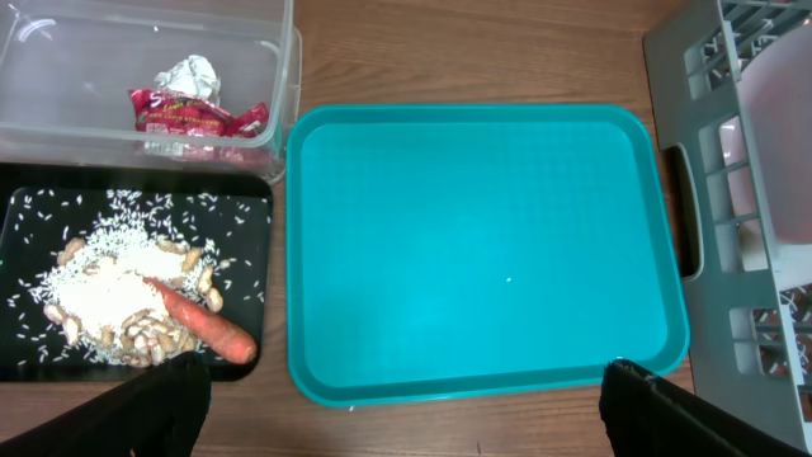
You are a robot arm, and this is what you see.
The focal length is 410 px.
**In this wrist-cam shot, is the teal tray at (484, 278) on the left or the right side of the fingers?**
Right

**How far to go forward till I'm level with the teal tray?**
29.3 centimetres

